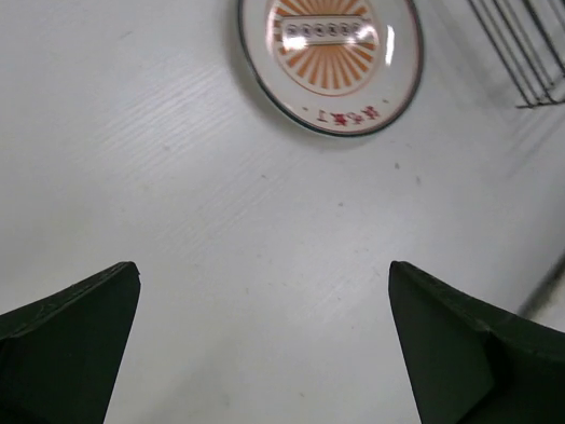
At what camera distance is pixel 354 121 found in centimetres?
36.7

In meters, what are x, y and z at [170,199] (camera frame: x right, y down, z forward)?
(-0.083, -0.010, 0.315)

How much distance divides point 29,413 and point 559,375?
0.096 metres

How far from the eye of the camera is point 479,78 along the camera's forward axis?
43.9 centimetres

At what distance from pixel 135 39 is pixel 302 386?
302 mm

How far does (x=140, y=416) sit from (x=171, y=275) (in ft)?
0.341

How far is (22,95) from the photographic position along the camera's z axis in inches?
11.17

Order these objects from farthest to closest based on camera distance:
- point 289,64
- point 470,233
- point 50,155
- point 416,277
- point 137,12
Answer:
point 470,233
point 289,64
point 137,12
point 50,155
point 416,277

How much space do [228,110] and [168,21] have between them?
0.262ft

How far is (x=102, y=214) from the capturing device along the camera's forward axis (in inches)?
11.69

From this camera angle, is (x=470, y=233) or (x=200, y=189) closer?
(x=200, y=189)

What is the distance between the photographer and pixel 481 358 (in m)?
0.082

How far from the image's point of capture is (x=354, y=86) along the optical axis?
1.233 feet

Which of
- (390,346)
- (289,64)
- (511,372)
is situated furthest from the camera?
(390,346)

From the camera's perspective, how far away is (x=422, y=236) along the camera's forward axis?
40.0cm

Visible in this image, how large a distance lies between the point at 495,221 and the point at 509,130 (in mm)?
100

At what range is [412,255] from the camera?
395 millimetres

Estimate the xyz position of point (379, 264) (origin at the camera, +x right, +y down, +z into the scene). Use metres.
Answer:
(0.087, 0.048, 0.380)

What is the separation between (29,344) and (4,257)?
0.230 metres

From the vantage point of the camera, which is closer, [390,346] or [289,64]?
[289,64]

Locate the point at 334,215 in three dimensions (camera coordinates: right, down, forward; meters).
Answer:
(0.045, 0.003, 0.366)

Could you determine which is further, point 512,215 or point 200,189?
point 512,215

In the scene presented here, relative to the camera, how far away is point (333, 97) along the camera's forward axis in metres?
0.367
